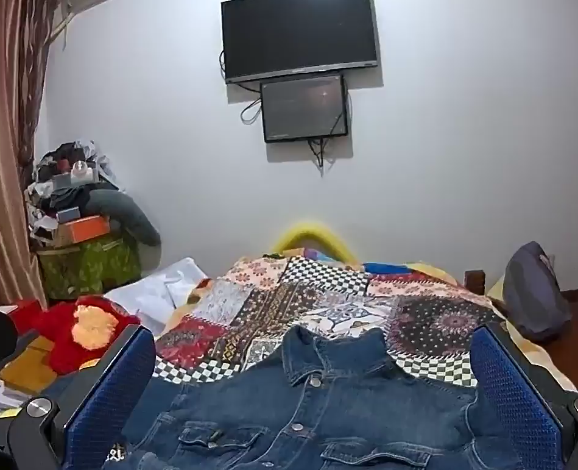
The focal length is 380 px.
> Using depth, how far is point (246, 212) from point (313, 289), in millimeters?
1034
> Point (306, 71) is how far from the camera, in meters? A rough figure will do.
1.64
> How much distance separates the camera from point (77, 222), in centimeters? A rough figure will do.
161
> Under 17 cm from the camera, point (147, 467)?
No.
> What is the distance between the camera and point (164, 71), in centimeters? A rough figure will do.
185
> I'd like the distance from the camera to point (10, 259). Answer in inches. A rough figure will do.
63
